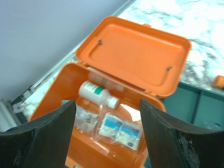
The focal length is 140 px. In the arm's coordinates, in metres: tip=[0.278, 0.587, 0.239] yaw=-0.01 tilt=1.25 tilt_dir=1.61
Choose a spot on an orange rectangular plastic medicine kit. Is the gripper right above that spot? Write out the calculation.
Orange rectangular plastic medicine kit: pixel (133, 52)
Going straight down, the gripper lands at: (123, 122)
Error right in the picture ≈ 0.035 m
Error up in the picture ≈ 0.149 m
Picture right, in the arm's axes = (cos(yaw), sin(yaw)) = (cos(-0.01), sin(-0.01)) = (1.000, -0.010)
Picture up, in the arm's axes = (-sin(yaw), cos(yaw)) = (0.010, 1.000)
Move = error right × picture right + error up × picture up = 0.035 × (1.000, -0.010) + 0.149 × (0.010, 1.000) = (0.036, 0.149) m
New position = tip + move = (0.278, 0.587) + (0.036, 0.149) = (0.314, 0.736) m
Length of the move = √(0.036² + 0.149²) = 0.153 m
Lined up (within 0.02 m)? 0.153 ≥ 0.02, so no
